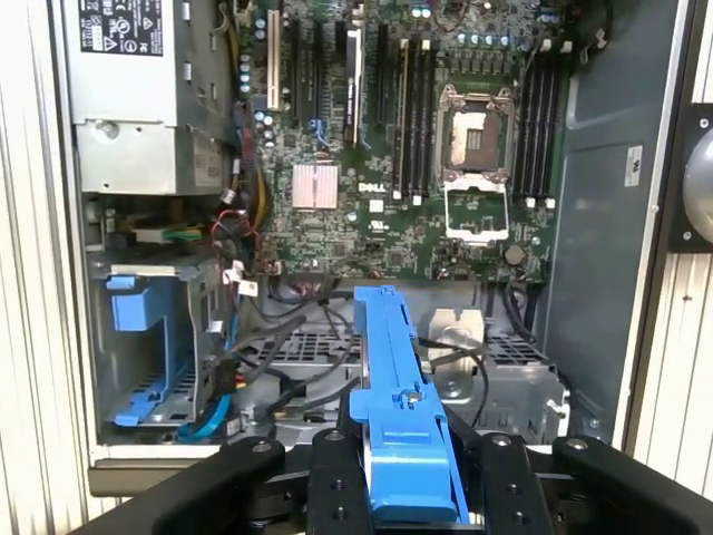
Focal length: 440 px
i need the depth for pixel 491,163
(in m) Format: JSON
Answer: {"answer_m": 0.450}
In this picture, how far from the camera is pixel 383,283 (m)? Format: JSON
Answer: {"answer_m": 0.477}
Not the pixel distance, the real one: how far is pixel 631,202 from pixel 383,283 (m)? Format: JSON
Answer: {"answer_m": 0.239}
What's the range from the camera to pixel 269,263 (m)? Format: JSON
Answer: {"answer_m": 0.463}
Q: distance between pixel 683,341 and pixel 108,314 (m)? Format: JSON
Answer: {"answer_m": 0.628}
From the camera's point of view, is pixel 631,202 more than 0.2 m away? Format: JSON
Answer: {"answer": true}
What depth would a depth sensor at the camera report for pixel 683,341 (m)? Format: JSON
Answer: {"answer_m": 0.536}
